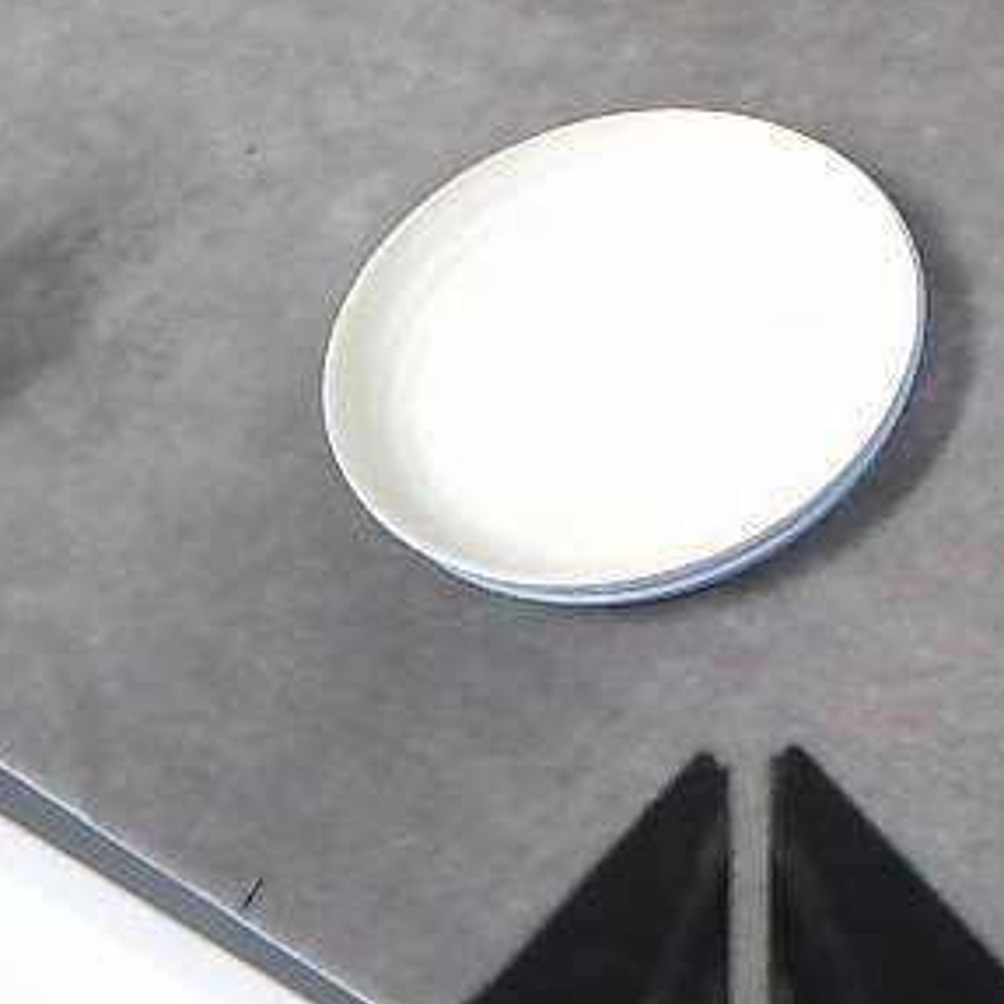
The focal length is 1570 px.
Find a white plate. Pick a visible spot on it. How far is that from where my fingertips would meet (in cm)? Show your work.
Where the fingertips would meet: at (754, 804), depth ≈ 12.3 cm
White plate: at (624, 358), depth ≈ 54.6 cm
Forward = object depth − fingertip depth = 54.6 − 12.3 = 42.3 cm
Right of the fingertips ≈ -4.2 cm
Down from the fingertips ≈ -5.3 cm
Distance = √(forward² + right² + down²) = √(42.3² + (-4.2)² + (-5.3)²) = 42.8 cm
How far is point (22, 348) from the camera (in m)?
0.629
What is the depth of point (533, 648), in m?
0.502
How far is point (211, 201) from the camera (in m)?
0.650
